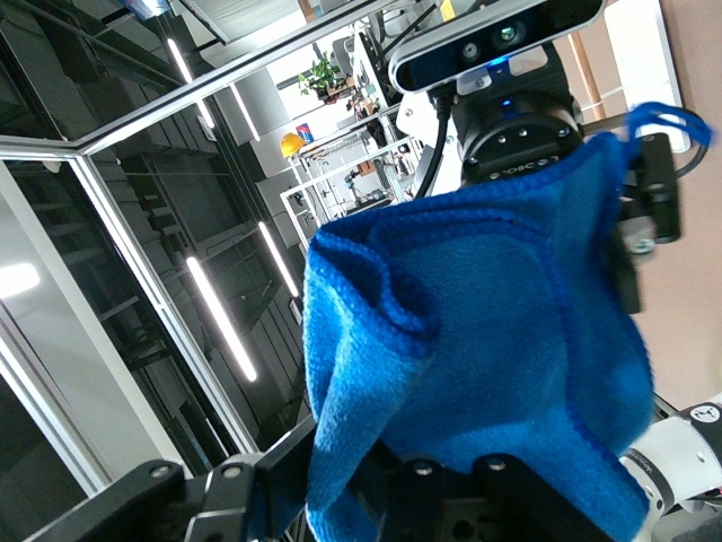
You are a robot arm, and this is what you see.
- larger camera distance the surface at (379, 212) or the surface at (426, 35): The surface at (426, 35).
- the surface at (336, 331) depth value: 11.3 cm.
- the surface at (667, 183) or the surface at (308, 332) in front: The surface at (308, 332).
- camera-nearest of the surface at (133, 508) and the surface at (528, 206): The surface at (133, 508).
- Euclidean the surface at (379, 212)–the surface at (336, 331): 3.7 cm.
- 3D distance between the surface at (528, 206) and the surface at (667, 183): 10.1 cm.
